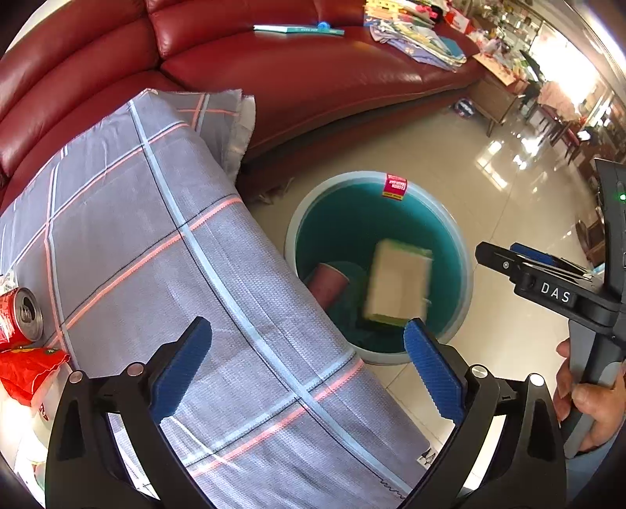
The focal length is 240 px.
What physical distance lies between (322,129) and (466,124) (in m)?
1.418

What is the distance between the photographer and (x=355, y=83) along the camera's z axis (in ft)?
1.597

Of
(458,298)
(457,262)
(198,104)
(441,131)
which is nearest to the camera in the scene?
(458,298)

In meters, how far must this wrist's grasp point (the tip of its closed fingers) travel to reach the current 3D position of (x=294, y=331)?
0.034

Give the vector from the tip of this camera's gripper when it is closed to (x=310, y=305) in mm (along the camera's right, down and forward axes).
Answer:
(4, 1, 37)

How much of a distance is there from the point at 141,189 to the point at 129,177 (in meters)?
0.033

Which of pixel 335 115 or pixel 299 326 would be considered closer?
pixel 299 326

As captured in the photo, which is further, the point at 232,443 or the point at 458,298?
the point at 458,298

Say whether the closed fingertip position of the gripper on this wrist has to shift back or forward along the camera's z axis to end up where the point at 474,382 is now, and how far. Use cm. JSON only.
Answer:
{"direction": "back", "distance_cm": 7.2}

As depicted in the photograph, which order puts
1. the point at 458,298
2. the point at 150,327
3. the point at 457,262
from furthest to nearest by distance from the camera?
1. the point at 457,262
2. the point at 458,298
3. the point at 150,327

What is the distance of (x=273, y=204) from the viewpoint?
76.5 cm

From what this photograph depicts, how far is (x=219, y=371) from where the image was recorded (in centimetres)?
14.1

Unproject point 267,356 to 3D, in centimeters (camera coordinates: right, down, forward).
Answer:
(-2.6, 6.8, 15.0)

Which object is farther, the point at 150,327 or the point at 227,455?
the point at 150,327

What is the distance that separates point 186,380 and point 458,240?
0.321m

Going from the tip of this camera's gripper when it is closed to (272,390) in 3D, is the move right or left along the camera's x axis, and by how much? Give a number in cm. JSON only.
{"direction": "left", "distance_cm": 2.2}

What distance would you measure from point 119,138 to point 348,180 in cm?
31.9

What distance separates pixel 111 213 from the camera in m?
0.180

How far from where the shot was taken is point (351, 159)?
881 mm

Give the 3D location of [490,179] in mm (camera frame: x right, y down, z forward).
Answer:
(1033, -416, 1004)

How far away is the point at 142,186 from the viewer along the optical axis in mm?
195

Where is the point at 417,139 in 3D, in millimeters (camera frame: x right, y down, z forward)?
(559, -576, 1012)

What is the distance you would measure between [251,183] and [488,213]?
1.044m

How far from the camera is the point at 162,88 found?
1.376 feet

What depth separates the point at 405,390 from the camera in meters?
0.569

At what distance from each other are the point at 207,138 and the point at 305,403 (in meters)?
0.397

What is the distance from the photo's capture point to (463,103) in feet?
3.877
